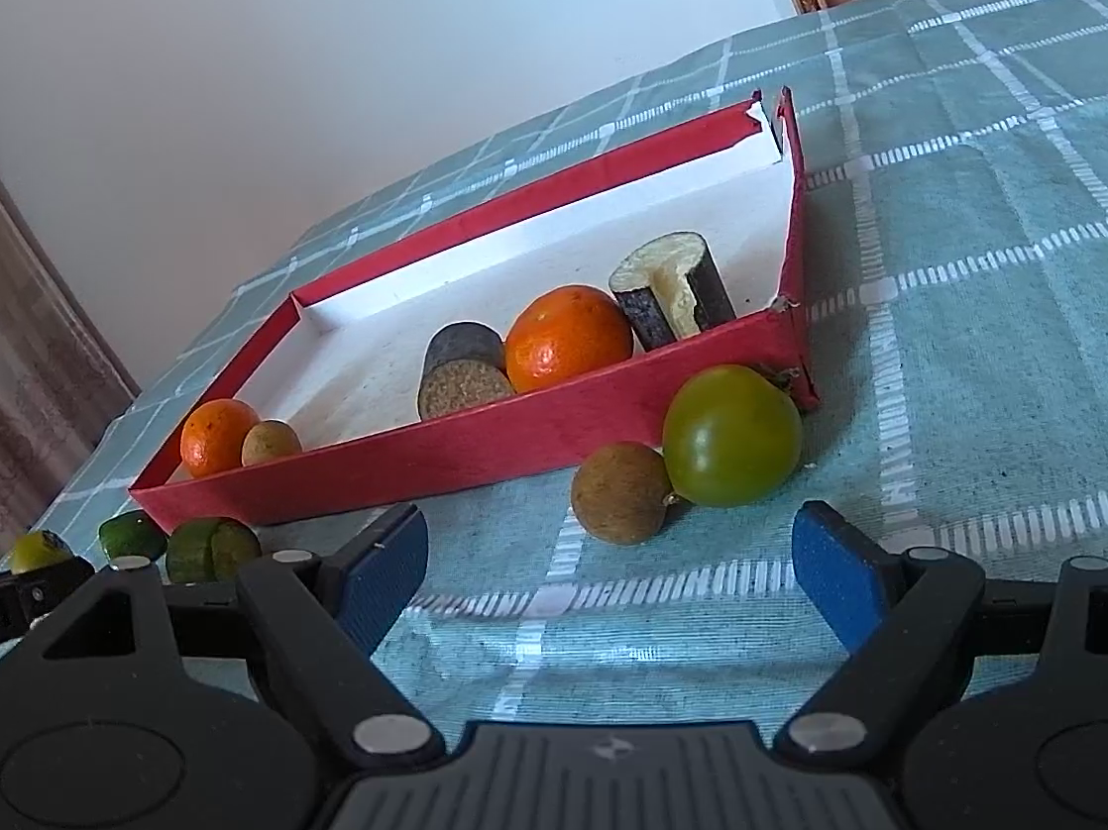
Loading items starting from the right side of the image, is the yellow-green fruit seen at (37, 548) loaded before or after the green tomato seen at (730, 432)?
after
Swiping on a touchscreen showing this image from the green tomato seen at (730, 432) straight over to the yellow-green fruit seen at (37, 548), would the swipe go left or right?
left
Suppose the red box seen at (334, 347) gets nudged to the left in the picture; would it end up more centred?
no
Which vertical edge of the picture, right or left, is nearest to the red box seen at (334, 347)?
left
